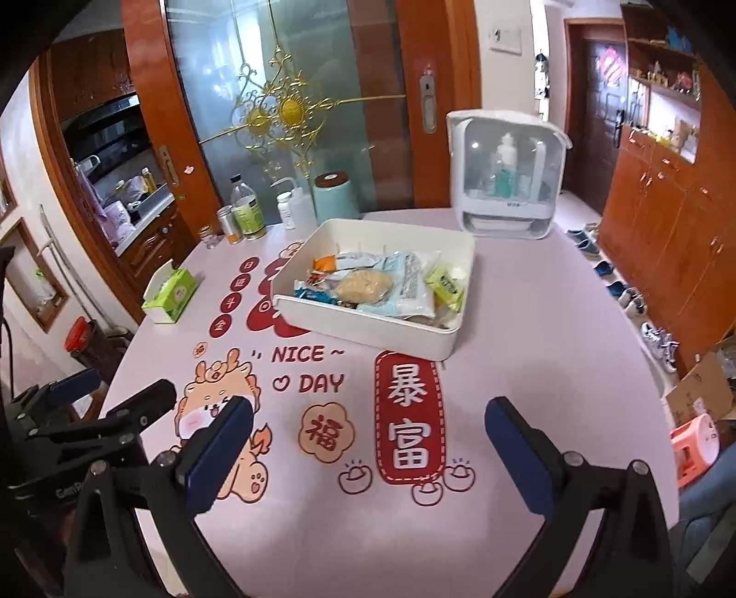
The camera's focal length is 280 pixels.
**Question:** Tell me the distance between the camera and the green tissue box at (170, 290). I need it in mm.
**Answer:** About 538 millimetres

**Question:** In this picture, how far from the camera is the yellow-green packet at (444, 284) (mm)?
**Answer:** About 429 millimetres

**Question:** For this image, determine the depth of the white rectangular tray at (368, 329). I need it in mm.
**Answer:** About 409 millimetres

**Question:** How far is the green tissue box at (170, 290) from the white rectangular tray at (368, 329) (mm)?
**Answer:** About 486 millimetres

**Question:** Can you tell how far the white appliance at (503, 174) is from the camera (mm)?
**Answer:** About 512 millimetres

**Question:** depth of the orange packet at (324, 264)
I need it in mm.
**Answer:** About 513 millimetres

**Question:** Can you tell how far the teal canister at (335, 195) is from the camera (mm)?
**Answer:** About 638 millimetres

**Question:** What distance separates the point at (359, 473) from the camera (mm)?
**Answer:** About 319 millimetres

